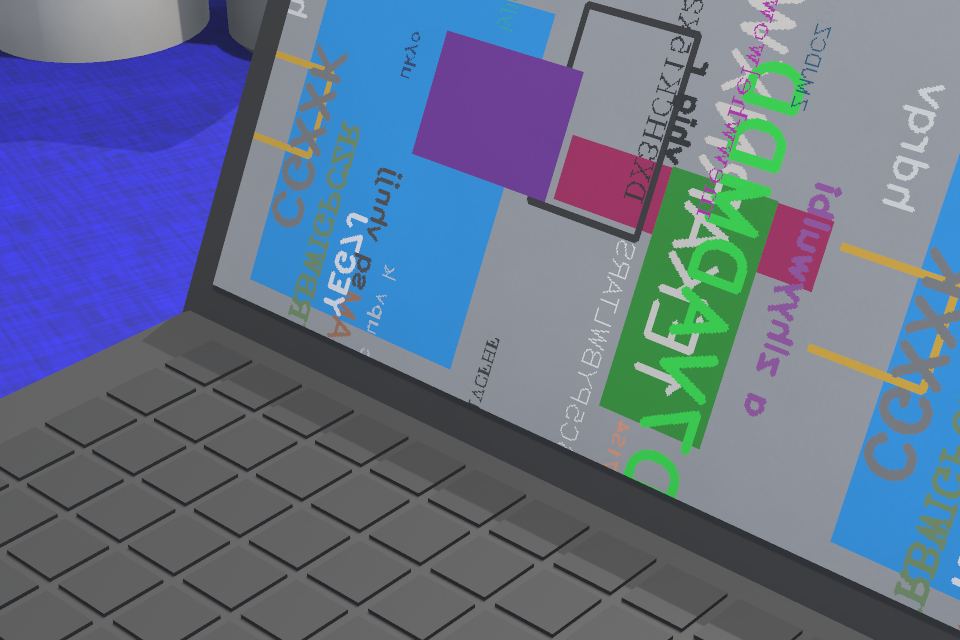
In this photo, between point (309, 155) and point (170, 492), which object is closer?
point (170, 492)

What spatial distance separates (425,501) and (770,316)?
0.091m

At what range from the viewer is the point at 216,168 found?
0.630 m

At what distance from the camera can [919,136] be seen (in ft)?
1.272

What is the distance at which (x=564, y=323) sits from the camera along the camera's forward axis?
0.440m

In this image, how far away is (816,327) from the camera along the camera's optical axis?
1.311 feet

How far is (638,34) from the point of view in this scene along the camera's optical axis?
0.432 m

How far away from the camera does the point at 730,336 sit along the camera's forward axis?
0.412 m

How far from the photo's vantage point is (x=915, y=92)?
38.9 cm

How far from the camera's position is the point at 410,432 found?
1.513 feet

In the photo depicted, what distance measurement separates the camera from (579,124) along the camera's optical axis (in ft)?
1.446

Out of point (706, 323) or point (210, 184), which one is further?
point (210, 184)

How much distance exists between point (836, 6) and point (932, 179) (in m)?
0.044

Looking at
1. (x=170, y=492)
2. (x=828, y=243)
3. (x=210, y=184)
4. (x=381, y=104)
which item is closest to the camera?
(x=828, y=243)

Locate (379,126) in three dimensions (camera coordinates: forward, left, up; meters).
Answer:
(0.479, 0.025, 0.049)

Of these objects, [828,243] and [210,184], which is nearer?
[828,243]

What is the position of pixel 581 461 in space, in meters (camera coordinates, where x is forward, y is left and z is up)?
(0.435, -0.023, -0.033)

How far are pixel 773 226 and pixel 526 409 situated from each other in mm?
77

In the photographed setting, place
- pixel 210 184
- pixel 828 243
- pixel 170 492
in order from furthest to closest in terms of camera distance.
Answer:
pixel 210 184
pixel 170 492
pixel 828 243

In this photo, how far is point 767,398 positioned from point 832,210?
4.3 centimetres

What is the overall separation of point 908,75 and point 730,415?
82 mm

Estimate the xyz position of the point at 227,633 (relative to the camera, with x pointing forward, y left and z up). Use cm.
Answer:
(39.3, 5.3, -6.5)
